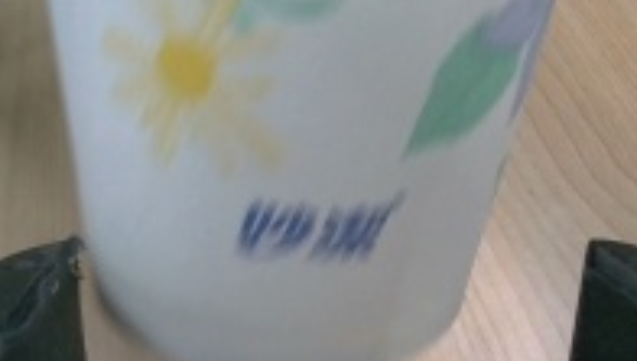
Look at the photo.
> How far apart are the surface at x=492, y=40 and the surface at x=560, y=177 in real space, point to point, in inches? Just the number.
7.0
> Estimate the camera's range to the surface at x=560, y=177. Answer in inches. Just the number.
10.0
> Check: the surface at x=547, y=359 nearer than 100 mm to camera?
No
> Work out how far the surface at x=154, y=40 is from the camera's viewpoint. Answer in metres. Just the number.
0.087
